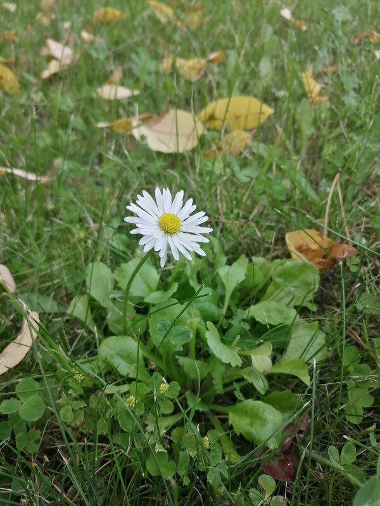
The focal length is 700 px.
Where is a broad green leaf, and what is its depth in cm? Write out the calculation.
Position in the image: (292, 283)
Opposite edges: (261, 300), (317, 269)
Span in the image = √((317 - 261)² + (300 - 269)²) = 64 px
Physical span ≈ 2.0 cm
Distance from the camera = focal length · physical span / span in the image = 700 · 2.0 / 64 = 21.9 cm
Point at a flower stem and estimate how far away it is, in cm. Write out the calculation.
Position in the image: (128, 289)
Opposite edges: (123, 333), (150, 250)
Span in the image = √((150 - 123)² + (333 - 250)²) = 87 px
Physical span ≈ 2.2 cm
Distance from the camera = focal length · physical span / span in the image = 700 · 2.2 / 87 = 17.7 cm
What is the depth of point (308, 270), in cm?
21.3
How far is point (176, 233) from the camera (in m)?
0.182
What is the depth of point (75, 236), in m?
0.237
